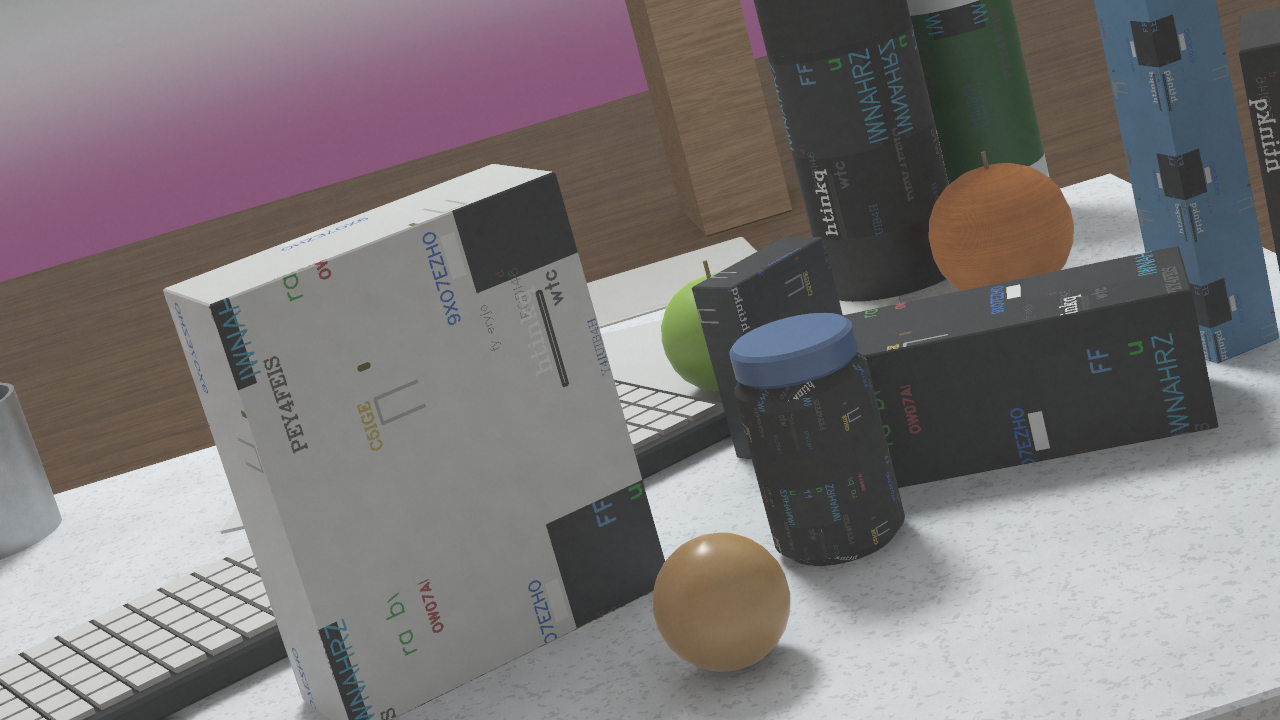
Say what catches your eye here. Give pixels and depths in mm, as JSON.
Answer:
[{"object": "jar", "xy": [816, 439], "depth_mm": 968}]

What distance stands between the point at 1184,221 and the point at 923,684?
33.0cm

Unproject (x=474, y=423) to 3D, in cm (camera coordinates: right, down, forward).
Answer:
(-7.1, 2.7, 96.0)

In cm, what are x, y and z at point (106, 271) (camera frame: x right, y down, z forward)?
(-130.3, -21.6, 544.5)

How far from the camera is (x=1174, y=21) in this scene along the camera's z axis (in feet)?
3.459

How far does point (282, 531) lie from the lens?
3.044ft

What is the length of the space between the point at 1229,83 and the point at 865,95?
276mm

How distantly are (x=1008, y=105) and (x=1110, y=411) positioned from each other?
15.43 inches

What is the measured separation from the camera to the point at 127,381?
171.52 inches

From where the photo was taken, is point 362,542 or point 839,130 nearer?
point 362,542

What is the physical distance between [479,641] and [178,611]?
20.1cm

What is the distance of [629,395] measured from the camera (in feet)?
4.058

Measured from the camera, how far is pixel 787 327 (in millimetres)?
996

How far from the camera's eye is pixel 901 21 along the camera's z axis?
4.289 ft

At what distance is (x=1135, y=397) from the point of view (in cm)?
102.5

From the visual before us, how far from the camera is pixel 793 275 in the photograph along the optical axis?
44.72 inches

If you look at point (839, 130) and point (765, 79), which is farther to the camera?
point (765, 79)

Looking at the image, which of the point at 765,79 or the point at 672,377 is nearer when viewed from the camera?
the point at 672,377
